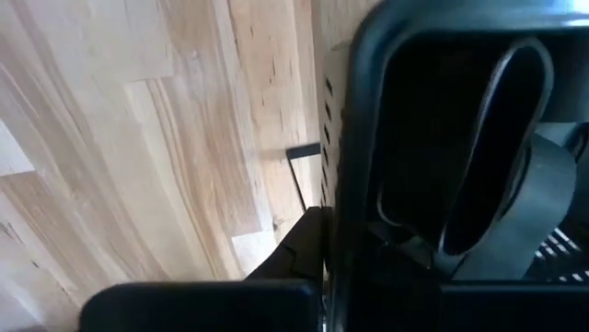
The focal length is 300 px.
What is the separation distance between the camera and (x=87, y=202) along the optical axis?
0.261 m

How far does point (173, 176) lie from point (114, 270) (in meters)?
0.133

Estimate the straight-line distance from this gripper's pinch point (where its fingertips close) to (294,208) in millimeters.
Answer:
205

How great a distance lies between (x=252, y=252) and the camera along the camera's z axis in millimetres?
331

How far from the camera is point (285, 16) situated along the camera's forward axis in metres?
0.218

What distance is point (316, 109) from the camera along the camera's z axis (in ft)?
0.854

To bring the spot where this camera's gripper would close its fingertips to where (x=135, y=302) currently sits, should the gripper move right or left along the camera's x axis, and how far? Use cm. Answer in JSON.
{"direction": "left", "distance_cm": 3.0}

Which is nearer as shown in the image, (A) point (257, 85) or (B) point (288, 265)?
(B) point (288, 265)

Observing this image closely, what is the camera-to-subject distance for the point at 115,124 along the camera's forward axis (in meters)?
0.232

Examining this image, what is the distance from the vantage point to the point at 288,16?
218mm

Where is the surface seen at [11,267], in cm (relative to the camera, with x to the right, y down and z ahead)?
(-27.3, 9.6, 27.9)

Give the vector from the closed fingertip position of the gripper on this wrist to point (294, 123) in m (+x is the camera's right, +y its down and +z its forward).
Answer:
(-0.015, -0.057, 0.154)

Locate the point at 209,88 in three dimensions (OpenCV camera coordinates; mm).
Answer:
(-71, -61, 233)

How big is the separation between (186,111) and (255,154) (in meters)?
0.069

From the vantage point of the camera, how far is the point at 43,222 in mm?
262

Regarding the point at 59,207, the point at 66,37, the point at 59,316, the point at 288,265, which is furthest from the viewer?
the point at 59,316

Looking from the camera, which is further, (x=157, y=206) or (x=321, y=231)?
(x=157, y=206)

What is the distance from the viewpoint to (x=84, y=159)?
0.241 metres

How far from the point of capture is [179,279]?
330 millimetres

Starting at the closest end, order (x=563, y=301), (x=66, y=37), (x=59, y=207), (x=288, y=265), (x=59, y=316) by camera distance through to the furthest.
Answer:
(x=563, y=301) < (x=288, y=265) < (x=66, y=37) < (x=59, y=207) < (x=59, y=316)

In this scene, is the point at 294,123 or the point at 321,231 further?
the point at 294,123

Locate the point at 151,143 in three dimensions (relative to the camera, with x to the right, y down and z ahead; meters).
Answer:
(-0.123, -0.019, 0.246)

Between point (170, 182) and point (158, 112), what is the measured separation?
0.066 m

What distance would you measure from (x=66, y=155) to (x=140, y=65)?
9.9 cm

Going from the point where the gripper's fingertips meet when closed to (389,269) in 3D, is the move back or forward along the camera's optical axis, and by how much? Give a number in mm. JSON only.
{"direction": "back", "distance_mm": 47}

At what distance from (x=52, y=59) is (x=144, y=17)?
70 millimetres

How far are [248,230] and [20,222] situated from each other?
19.9 cm
